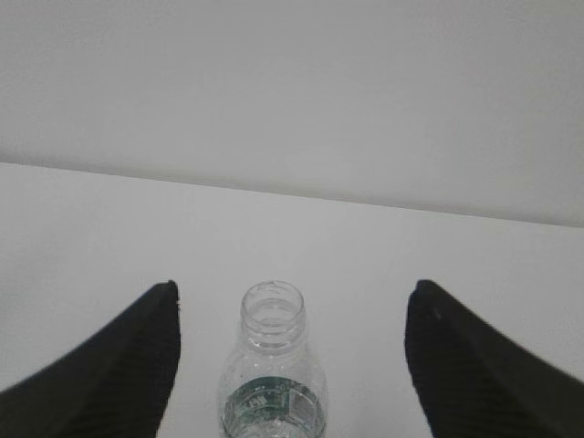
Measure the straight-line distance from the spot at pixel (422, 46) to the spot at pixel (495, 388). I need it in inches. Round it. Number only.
18

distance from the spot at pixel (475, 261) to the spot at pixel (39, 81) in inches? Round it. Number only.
22

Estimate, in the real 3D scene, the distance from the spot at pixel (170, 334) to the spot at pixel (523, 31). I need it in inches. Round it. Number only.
18

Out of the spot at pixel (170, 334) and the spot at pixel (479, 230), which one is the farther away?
spot at pixel (479, 230)

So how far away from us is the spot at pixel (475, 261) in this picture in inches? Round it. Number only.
19

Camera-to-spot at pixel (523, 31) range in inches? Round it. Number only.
18

